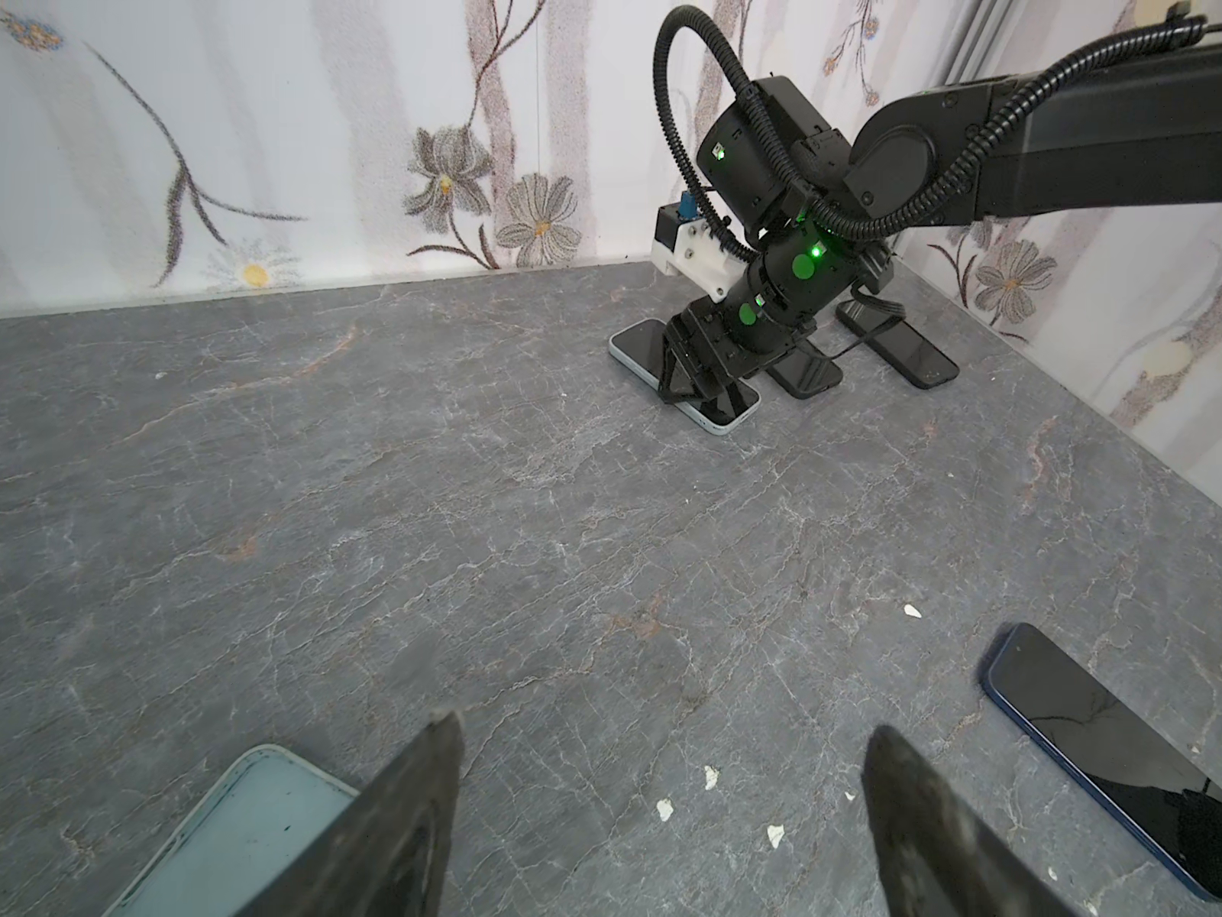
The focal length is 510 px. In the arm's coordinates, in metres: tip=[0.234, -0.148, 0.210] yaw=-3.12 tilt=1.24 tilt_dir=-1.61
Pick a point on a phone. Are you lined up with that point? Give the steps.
Phone: at (1158, 794)
Going straight down, the gripper lands at: (578, 894)
Gap right in the image ≈ 0.345 m
Gap up in the image ≈ 0.044 m
Image right, in the arm's axes = (cos(yaw), sin(yaw)) = (cos(-3.12), sin(-3.12)) = (-1.000, -0.022)
Image up, in the arm's axes = (-sin(yaw), cos(yaw)) = (0.022, -1.000)
Move = gap right × image right + gap up × image up = 0.345 × (-1.000, -0.022) + 0.044 × (0.022, -1.000) = (-0.344, -0.052) m
Goal = tip + move = (0.234, -0.148) + (-0.344, -0.052) = (-0.110, -0.200) m
Distance to move = √((-0.344)² + (-0.052)²) = 0.348 m
Lined up (within 0.02 m)? 0.348 ≥ 0.02, so no
